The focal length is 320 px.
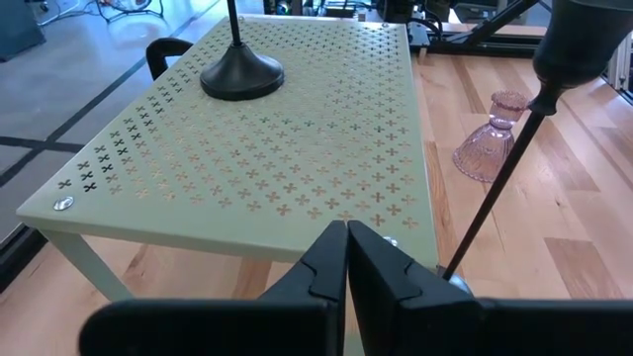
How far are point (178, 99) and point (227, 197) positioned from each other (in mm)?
114

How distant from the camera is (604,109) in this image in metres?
0.525

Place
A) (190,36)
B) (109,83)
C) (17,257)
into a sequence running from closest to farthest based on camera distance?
(17,257) < (109,83) < (190,36)

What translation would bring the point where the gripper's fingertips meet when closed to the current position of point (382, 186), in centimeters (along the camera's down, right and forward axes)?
(-1.6, 2.7, 7.8)

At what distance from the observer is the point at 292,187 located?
0.187 m

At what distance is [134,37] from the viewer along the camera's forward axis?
3372 millimetres

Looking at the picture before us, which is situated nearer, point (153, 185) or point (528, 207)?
point (153, 185)

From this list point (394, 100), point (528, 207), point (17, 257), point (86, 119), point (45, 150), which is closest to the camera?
point (394, 100)

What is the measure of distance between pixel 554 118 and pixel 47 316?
2.256 feet

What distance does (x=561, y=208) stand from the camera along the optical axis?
0.363 m

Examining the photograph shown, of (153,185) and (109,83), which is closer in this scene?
(153,185)

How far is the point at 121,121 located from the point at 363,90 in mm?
185

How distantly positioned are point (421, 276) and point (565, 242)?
1.154 feet

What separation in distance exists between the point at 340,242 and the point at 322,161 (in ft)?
0.396

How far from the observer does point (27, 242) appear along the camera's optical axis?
31.8 centimetres

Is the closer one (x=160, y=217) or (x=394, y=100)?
(x=160, y=217)

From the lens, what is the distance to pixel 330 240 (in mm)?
88

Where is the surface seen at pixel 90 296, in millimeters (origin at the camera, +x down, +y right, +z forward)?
(104, -208, 288)

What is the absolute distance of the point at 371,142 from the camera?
218 mm

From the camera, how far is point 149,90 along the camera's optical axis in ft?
0.847

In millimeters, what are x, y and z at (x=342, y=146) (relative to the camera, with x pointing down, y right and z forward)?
(-23, 16, 214)

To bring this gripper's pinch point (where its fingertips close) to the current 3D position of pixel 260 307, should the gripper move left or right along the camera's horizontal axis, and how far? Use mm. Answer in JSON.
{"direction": "left", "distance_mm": 17}

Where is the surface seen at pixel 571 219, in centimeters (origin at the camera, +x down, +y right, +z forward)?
(4.2, 28.0, 35.1)

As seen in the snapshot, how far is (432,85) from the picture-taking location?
1.955 feet

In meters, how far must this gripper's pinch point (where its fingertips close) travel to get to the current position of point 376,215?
0.066

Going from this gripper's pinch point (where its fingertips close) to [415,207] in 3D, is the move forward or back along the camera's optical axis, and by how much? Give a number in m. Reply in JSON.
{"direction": "forward", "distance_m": 0.066}

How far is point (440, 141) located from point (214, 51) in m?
0.325
